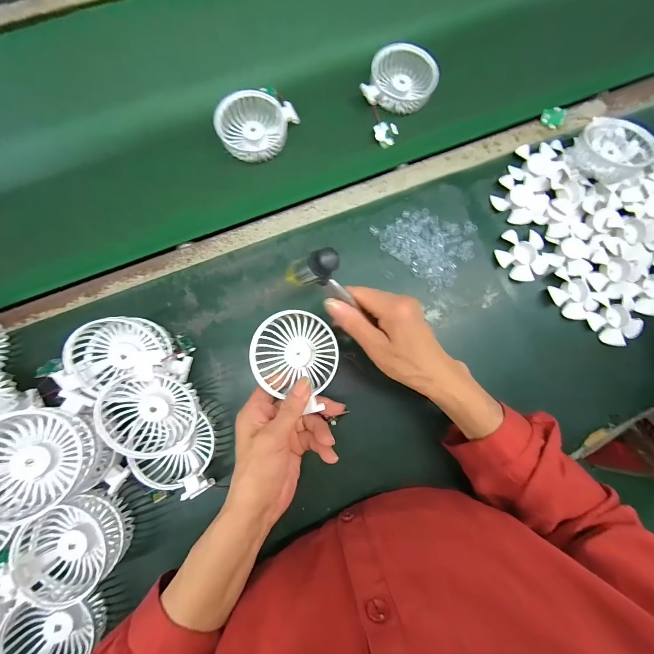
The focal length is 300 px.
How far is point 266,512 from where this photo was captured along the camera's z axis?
25.2 centimetres

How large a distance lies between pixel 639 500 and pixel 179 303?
1.812 metres

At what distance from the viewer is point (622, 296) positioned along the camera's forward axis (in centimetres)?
39.2

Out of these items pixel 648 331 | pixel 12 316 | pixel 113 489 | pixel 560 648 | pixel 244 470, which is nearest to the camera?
pixel 560 648

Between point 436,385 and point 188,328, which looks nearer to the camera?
point 436,385

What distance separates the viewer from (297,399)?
0.923 ft

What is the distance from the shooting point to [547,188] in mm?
401

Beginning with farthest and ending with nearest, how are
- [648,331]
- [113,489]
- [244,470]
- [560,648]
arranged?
[648,331] > [113,489] > [244,470] > [560,648]

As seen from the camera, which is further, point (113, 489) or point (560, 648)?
point (113, 489)

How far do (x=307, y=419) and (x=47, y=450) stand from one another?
237mm

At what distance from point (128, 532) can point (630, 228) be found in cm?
72.0

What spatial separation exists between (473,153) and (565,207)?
0.476 feet

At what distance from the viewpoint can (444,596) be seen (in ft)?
0.688

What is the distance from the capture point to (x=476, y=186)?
415 mm

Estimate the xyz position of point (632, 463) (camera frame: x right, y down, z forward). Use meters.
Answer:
(0.678, 0.303, 0.656)

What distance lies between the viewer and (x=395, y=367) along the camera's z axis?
26.4 cm

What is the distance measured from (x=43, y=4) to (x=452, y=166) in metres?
0.634

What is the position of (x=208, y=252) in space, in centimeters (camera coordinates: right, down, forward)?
(-15.5, -9.7, 38.7)

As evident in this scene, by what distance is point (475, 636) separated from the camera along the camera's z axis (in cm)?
18.5

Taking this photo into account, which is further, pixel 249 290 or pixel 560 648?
pixel 249 290

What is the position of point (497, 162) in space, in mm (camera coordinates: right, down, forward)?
(243, -235, 421)

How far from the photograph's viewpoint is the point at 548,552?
9.31 inches

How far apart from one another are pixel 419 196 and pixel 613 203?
0.265 m
